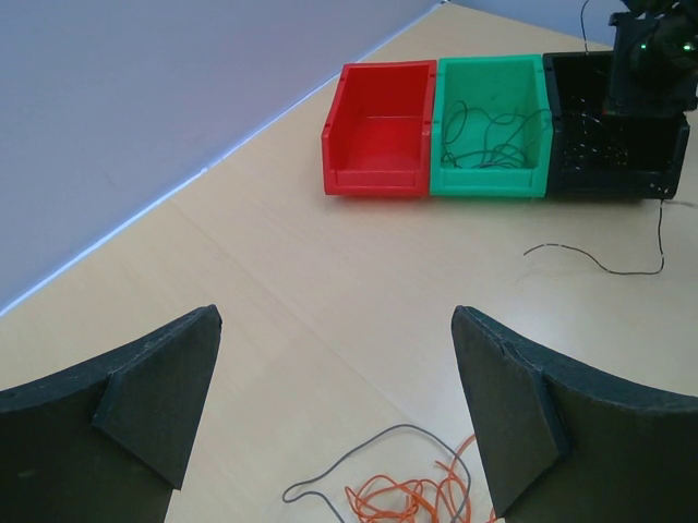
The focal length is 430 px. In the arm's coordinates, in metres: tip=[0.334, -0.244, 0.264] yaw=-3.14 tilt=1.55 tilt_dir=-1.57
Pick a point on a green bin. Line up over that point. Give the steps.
Green bin: pixel (486, 181)
Going straight down, the gripper lands at: (398, 472)
Offset right in the picture ≈ 0.117 m
Offset up in the picture ≈ 0.272 m
Picture right, in the arm's axes = (cos(yaw), sin(yaw)) = (cos(-3.14), sin(-3.14)) = (-1.000, -0.002)
Picture up, in the arm's axes = (-sin(yaw), cos(yaw)) = (0.002, -1.000)
Move = offset right · picture right + offset up · picture up = 0.117 · (-1.000, -0.002) + 0.272 · (0.002, -1.000) = (-0.116, -0.272) m
Goal = tip + move = (0.334, -0.244) + (-0.116, -0.272) = (0.218, -0.516) m
Length of the move = √((-0.116)² + (-0.272)²) = 0.296 m
Already lined up (within 0.02 m)? 0.296 ≥ 0.02, so no
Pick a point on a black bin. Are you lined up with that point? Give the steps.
Black bin: pixel (602, 181)
Going straight down, the gripper lands at: (398, 472)
Offset right in the picture ≈ 0.229 m
Offset up in the picture ≈ 0.253 m
Picture right, in the arm's axes = (cos(yaw), sin(yaw)) = (cos(-3.14), sin(-3.14)) = (-1.000, -0.002)
Picture up, in the arm's axes = (-sin(yaw), cos(yaw)) = (0.002, -1.000)
Move = offset right · picture right + offset up · picture up = 0.229 · (-1.000, -0.002) + 0.253 · (0.002, -1.000) = (-0.228, -0.253) m
Goal = tip + move = (0.334, -0.244) + (-0.228, -0.253) = (0.106, -0.497) m
Length of the move = √((-0.228)² + (-0.253)²) = 0.341 m
Lined up (within 0.02 m)? 0.341 ≥ 0.02, so no
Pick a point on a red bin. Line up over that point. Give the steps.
Red bin: pixel (376, 180)
Going straight down, the gripper lands at: (398, 472)
Offset right in the picture ≈ 0.000 m
Offset up in the picture ≈ 0.295 m
Picture right, in the arm's axes = (cos(yaw), sin(yaw)) = (cos(-3.14), sin(-3.14)) = (-1.000, -0.002)
Picture up, in the arm's axes = (-sin(yaw), cos(yaw)) = (0.002, -1.000)
Move = offset right · picture right + offset up · picture up = 0.000 · (-1.000, -0.002) + 0.295 · (0.002, -1.000) = (0.001, -0.295) m
Goal = tip + move = (0.334, -0.244) + (0.001, -0.295) = (0.335, -0.539) m
Length of the move = √(0.001² + (-0.295)²) = 0.295 m
Already lined up (within 0.02 m)? 0.295 ≥ 0.02, so no
